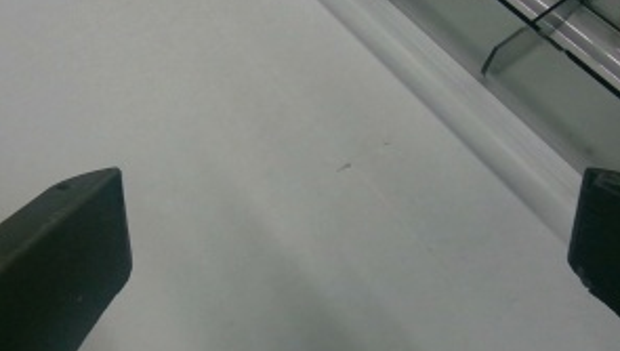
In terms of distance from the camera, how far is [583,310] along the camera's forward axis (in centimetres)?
15.3

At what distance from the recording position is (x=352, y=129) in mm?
180

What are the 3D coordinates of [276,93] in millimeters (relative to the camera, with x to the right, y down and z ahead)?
(-14, -34, 186)

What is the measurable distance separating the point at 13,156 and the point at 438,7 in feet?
0.618

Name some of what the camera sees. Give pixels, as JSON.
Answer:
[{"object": "box", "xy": [536, 30]}]

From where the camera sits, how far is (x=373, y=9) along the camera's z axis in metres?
0.203

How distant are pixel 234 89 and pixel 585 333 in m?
0.153

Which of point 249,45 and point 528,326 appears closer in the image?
point 528,326

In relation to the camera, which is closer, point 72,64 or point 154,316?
point 154,316

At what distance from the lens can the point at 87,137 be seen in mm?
179

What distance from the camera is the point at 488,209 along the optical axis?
0.167 meters

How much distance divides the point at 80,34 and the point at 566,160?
0.209m

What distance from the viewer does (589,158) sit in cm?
16.2

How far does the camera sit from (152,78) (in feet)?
0.623

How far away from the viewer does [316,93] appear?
7.33 inches

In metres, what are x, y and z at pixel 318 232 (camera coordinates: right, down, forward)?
(0.003, 0.020, 0.164)

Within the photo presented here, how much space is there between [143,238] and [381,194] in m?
0.087

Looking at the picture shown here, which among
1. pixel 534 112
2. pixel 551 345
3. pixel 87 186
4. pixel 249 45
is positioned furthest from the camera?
pixel 249 45
